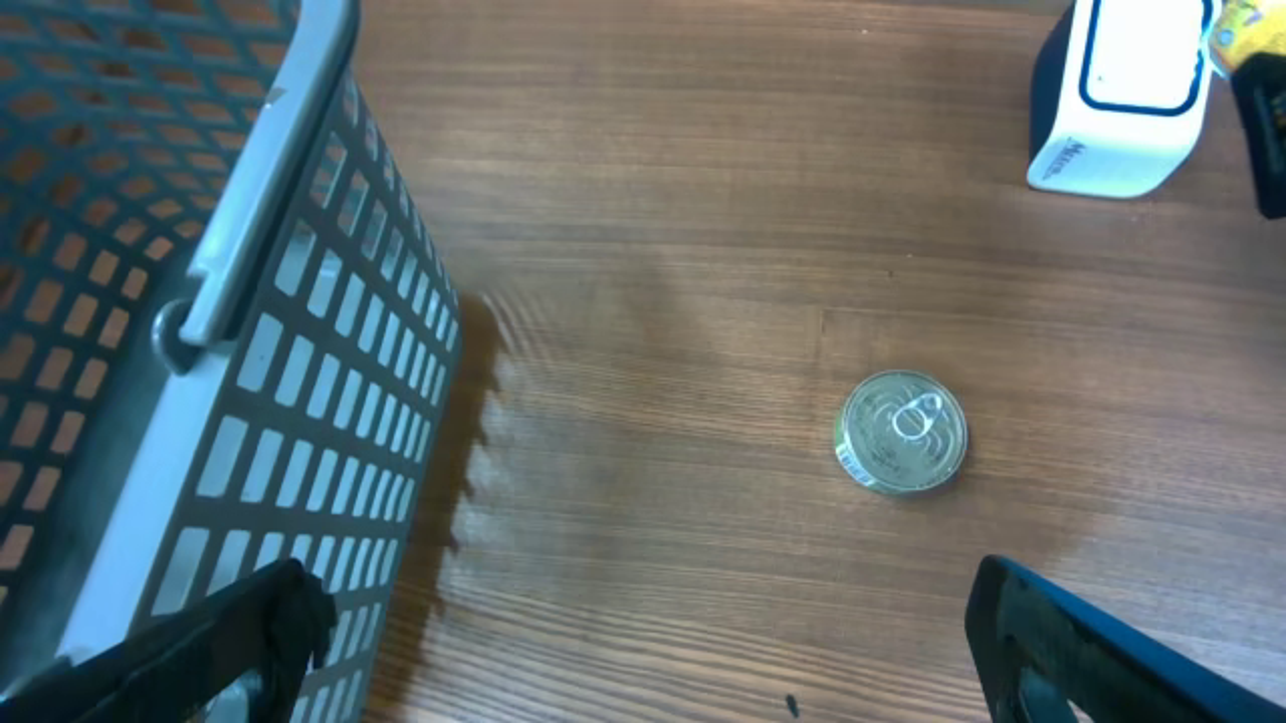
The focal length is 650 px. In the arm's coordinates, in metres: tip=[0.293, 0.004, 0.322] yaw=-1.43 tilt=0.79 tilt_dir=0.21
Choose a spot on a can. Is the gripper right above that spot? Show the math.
Can: at (899, 422)
Going straight down, the gripper lands at: (677, 586)
Error right in the image ≈ 0.139 m
Error up in the image ≈ 0.098 m
Image right, in the arm's axes = (cos(yaw), sin(yaw)) = (cos(-1.43), sin(-1.43)) = (0.140, -0.990)
Image up, in the arm's axes = (-sin(yaw), cos(yaw)) = (0.990, 0.140)
Move = error right × image right + error up × image up = 0.139 × (0.140, -0.990) + 0.098 × (0.990, 0.140) = (0.116, -0.124) m
Goal = tip + move = (0.293, 0.004) + (0.116, -0.124) = (0.409, -0.120) m
Distance to move = √(0.116² + (-0.124)²) = 0.170 m
Lined up (within 0.02 m)? 0.170 ≥ 0.02, so no
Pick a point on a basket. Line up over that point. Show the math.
Basket: at (226, 390)
Going straight down, the gripper lands at: (677, 586)
Error right in the image ≈ -0.122 m
Error up in the image ≈ 0.052 m
Image right, in the arm's axes = (cos(yaw), sin(yaw)) = (cos(-1.43), sin(-1.43)) = (0.140, -0.990)
Image up, in the arm's axes = (-sin(yaw), cos(yaw)) = (0.990, 0.140)
Move = error right × image right + error up × image up = -0.122 × (0.140, -0.990) + 0.052 × (0.990, 0.140) = (0.034, 0.128) m
Goal = tip + move = (0.293, 0.004) + (0.034, 0.128) = (0.327, 0.132) m
Distance to move = √(0.034² + 0.128²) = 0.132 m
Lined up before the move (within 0.02 m)? 0.132 ≥ 0.02, so no
